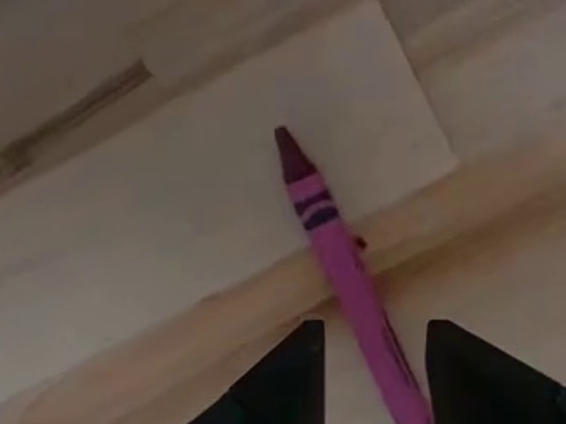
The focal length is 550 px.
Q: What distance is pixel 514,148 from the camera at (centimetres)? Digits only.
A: 11.6
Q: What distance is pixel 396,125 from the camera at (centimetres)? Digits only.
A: 11.9
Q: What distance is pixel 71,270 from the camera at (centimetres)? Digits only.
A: 13.6
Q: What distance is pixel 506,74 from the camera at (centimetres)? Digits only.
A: 11.4
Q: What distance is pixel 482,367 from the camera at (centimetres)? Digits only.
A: 7.6
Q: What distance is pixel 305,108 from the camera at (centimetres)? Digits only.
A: 12.1
